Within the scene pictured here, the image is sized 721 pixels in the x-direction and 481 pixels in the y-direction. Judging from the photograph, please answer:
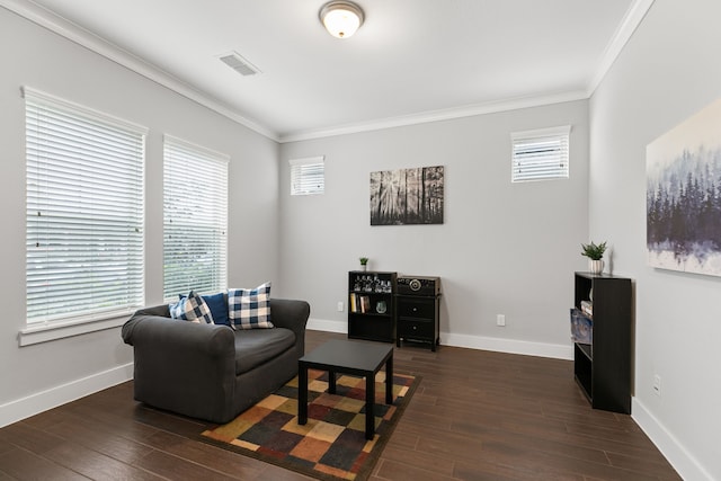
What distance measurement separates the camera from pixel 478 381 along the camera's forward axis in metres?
3.12

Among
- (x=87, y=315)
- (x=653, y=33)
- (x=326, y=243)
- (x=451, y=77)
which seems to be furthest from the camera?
(x=326, y=243)

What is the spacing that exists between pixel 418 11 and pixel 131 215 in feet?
9.96

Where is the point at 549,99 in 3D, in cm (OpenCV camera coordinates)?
(216, -161, 381)

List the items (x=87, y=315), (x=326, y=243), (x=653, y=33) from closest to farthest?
(x=653, y=33)
(x=87, y=315)
(x=326, y=243)

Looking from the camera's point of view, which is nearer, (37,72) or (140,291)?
(37,72)

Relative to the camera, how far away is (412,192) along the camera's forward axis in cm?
444

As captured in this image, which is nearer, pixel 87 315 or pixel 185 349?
pixel 185 349

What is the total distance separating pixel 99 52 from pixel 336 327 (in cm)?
398

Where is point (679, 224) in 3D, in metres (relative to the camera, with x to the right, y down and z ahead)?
(1.76, -0.09, 1.84)

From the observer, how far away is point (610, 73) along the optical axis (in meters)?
2.99

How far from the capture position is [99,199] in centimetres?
288

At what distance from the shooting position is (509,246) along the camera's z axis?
3973 mm

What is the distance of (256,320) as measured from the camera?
3172mm

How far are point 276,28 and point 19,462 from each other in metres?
3.33

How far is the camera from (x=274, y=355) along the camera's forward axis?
9.32 feet

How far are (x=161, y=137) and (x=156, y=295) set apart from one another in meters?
1.60

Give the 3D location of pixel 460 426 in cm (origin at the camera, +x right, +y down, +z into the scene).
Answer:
(70, 131, 234)

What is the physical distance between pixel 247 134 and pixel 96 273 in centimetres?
257

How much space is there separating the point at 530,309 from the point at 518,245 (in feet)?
2.48

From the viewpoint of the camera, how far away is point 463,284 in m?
4.19

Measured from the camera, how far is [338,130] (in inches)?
191

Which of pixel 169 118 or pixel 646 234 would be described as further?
pixel 169 118
